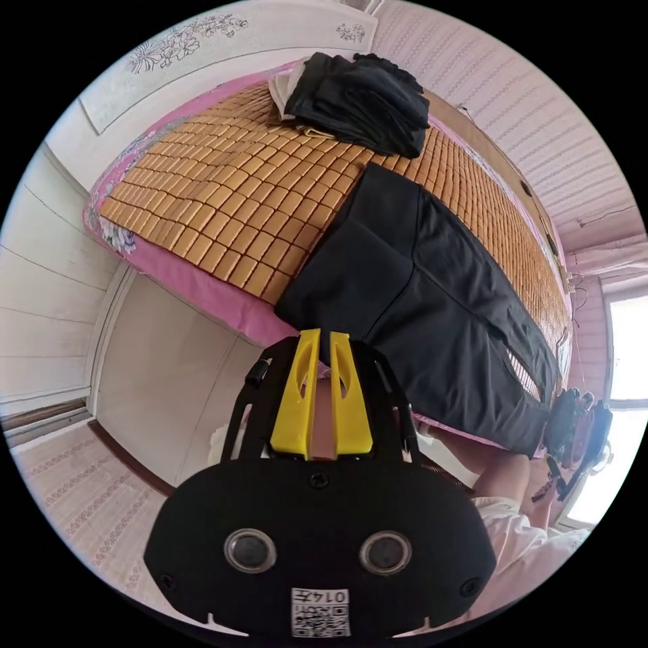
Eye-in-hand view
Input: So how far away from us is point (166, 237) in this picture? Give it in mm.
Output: Along the camera's viewing axis, point (166, 237) is 192 mm out.
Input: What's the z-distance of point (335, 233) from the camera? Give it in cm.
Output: Point (335, 233) sits 23.6 cm from the camera.
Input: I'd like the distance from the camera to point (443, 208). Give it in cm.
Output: The distance between the lens and point (443, 208) is 30.0 cm.
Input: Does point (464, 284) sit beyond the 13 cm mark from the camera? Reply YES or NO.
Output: YES.
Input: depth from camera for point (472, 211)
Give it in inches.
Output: The range from the camera to point (472, 211) is 13.5 in.
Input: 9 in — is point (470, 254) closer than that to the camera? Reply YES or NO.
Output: NO.
